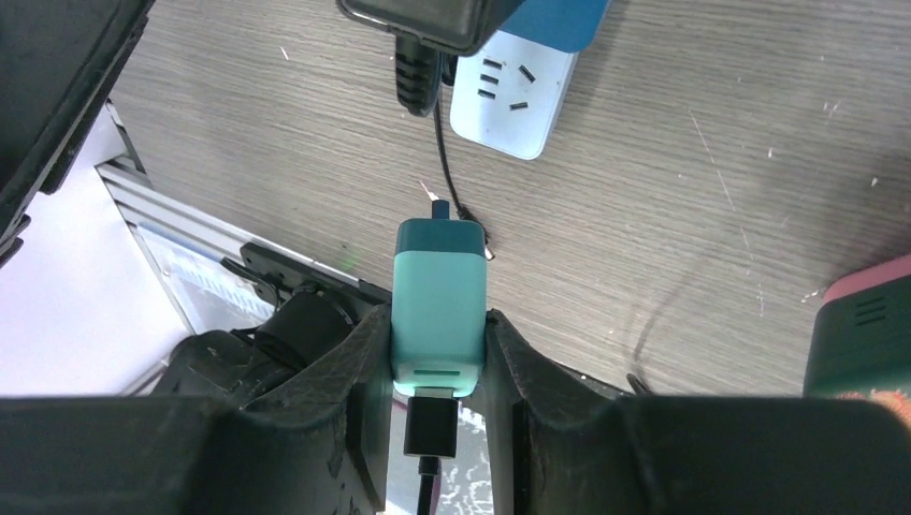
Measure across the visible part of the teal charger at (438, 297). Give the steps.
Physical size ≈ 2.6 cm
Opposite edges: (393, 297), (486, 299)
Size in the image = √((486 - 393)² + (299 - 297)²) = 93 px
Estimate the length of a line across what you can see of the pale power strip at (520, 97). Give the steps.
Physical size ≈ 4.5 cm
Opposite edges: (455, 78), (560, 109)
Size in the image = √((560 - 455)² + (109 - 78)²) = 109 px
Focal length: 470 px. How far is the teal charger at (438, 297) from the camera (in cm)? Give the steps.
Distance from the camera = focal length · physical size / size in the image = 470 · 2.6 / 93 = 13.1 cm
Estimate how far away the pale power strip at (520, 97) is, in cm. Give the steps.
Distance from the camera = focal length · physical size / size in the image = 470 · 4.5 / 109 = 19.4 cm
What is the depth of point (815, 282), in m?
0.199
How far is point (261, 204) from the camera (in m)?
0.376
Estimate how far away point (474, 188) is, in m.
0.259
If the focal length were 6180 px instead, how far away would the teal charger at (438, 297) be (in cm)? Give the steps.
Distance from the camera = focal length · physical size / size in the image = 6180 · 2.6 / 93 = 172.8 cm
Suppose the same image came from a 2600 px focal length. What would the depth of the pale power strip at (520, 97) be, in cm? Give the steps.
Distance from the camera = focal length · physical size / size in the image = 2600 · 4.5 / 109 = 107.3 cm
